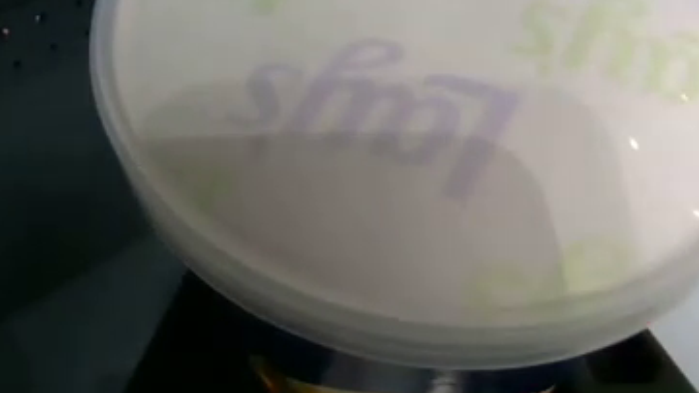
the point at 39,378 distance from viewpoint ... 29.3 cm.
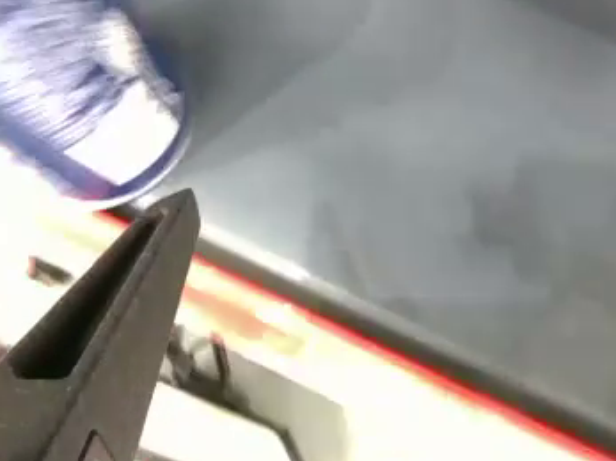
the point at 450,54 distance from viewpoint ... 21.9 cm.
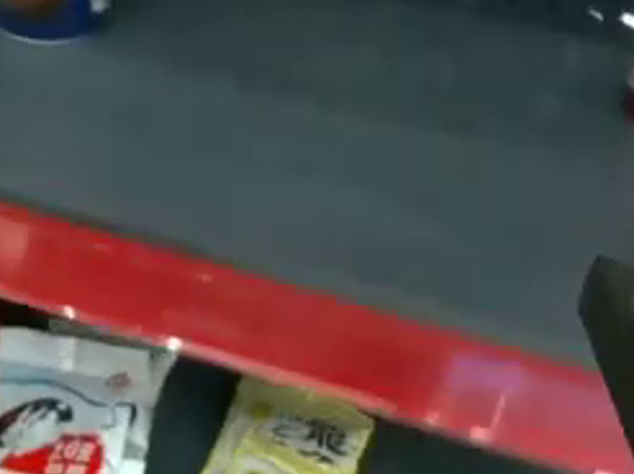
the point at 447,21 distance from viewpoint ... 56.2 cm.
